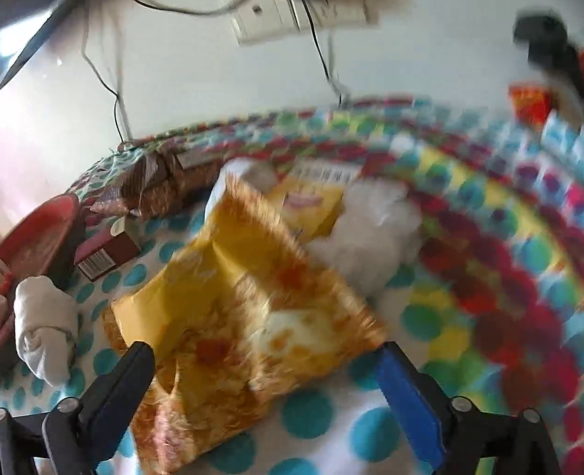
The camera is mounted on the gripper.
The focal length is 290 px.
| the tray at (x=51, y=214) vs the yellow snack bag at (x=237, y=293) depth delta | 219mm. |
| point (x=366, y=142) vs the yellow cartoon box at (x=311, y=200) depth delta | 101mm. |
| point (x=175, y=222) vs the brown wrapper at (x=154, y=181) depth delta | 34mm. |
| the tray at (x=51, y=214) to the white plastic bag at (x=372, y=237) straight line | 471mm. |
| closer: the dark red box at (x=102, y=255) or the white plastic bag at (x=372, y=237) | The white plastic bag. |
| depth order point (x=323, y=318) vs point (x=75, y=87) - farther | Point (x=75, y=87). |
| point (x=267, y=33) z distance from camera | 300mm. |
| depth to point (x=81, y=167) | 553mm. |
